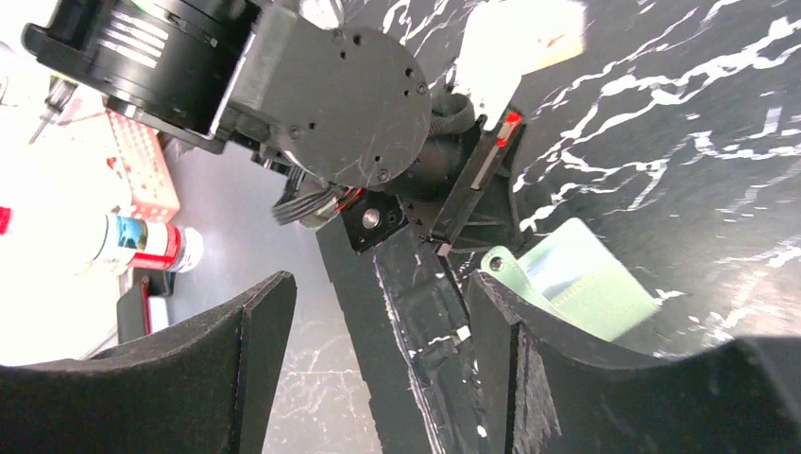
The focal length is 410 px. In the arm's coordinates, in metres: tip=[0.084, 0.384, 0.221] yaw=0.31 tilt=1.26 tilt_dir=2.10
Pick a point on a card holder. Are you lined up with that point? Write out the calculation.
Card holder: pixel (605, 305)
Going straight down, the gripper lands at: (537, 321)
Gap right in the picture ≈ 0.050 m
Gap up in the picture ≈ 0.006 m
Picture right, in the arm's axes = (cos(yaw), sin(yaw)) = (cos(0.31), sin(0.31)) = (0.952, 0.305)
Picture up, in the arm's axes = (-sin(yaw), cos(yaw)) = (-0.305, 0.952)
Move = gap right × picture right + gap up × picture up = 0.050 × (0.952, 0.305) + 0.006 × (-0.305, 0.952) = (0.046, 0.021) m
Target = tip + move = (0.084, 0.384) + (0.046, 0.021) = (0.130, 0.405) m
Length of the move = √(0.046² + 0.021²) = 0.051 m
Lined up (within 0.02 m)? 0.051 ≥ 0.02, so no
